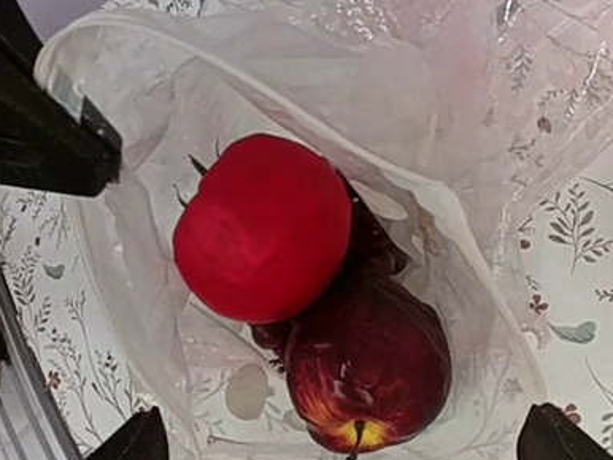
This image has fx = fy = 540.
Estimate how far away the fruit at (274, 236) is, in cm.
22.3
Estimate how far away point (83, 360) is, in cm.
36.0
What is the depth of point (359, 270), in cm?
24.0
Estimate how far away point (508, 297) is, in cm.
29.8
